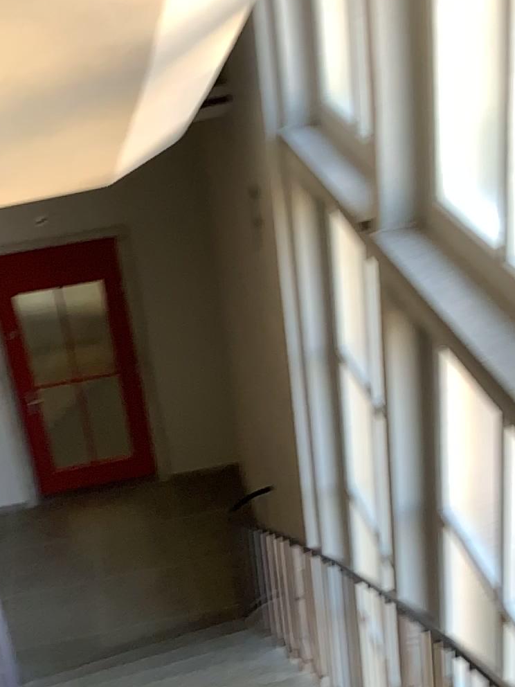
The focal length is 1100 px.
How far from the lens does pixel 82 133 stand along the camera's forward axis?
4836 mm

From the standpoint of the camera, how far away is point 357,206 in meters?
4.53

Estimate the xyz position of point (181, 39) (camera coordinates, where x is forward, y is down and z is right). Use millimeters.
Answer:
(4097, -1094, -278)

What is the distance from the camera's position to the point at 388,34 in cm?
388

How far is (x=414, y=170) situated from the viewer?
3.88 m

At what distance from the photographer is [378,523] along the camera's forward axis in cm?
473

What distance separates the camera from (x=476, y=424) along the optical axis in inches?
159

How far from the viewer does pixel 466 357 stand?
3.24m

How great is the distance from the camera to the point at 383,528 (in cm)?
467

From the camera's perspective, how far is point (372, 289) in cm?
440
